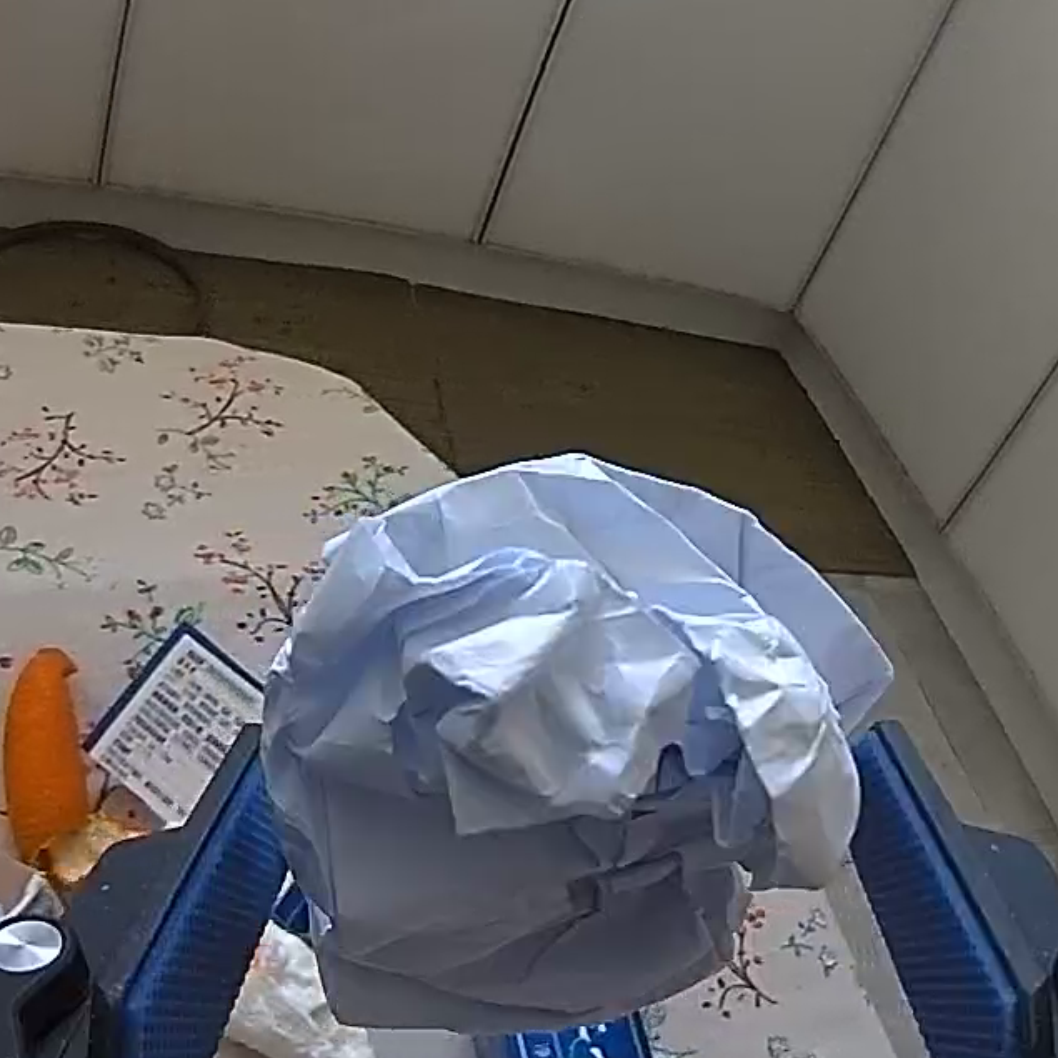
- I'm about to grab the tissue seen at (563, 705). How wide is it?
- About 0.060 metres
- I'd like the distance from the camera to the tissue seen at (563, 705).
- About 0.083 metres
